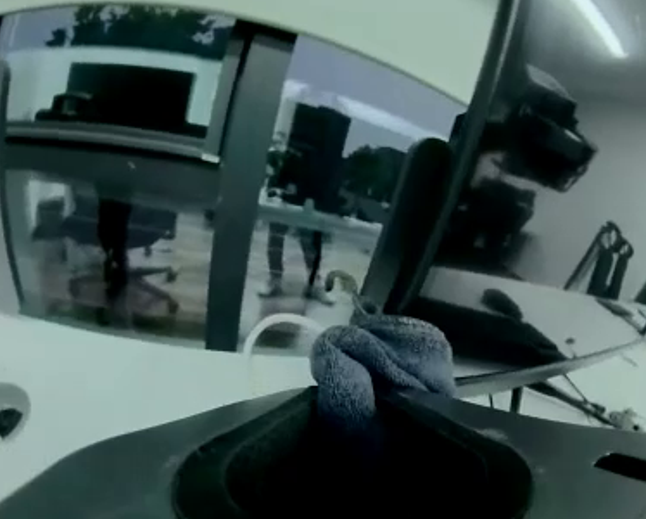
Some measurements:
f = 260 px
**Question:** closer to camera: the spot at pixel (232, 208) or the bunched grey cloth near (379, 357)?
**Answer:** The nearer one is the bunched grey cloth near (379, 357).

